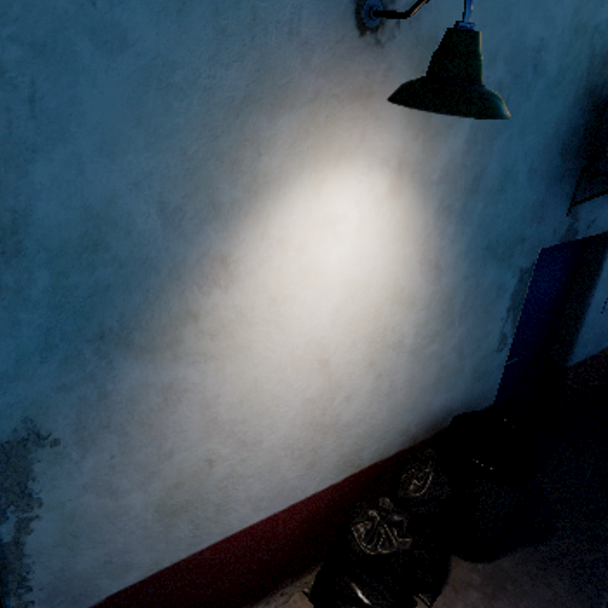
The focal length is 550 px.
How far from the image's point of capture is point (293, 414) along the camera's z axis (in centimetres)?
318

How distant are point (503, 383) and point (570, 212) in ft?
5.68

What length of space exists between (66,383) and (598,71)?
362cm

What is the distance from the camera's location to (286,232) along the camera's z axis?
8.34 ft

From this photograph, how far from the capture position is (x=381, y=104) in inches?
99.6

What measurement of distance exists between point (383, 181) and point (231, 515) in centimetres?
204

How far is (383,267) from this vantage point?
10.1ft

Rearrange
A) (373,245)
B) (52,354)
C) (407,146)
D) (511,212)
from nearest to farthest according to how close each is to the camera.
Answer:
(52,354), (407,146), (373,245), (511,212)

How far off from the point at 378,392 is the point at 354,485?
77 centimetres

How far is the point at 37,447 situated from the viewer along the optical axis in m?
2.28

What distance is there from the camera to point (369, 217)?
2.83m

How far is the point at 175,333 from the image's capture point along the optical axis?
7.96 feet

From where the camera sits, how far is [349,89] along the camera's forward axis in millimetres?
2375

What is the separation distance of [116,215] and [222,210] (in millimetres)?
443

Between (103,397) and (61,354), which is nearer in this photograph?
(61,354)

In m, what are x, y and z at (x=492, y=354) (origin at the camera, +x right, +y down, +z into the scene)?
(1.45, 0.37, 4.33)

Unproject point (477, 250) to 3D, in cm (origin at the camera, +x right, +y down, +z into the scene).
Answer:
(111, -36, 356)

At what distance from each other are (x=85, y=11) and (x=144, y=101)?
1.10 ft

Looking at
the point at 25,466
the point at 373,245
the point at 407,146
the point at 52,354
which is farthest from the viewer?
the point at 373,245

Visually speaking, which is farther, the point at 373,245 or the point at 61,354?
the point at 373,245

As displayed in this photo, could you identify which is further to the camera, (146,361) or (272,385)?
(272,385)

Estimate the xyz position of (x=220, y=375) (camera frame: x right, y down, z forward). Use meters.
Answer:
(-0.40, 0.33, 2.70)

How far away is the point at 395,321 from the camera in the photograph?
337cm
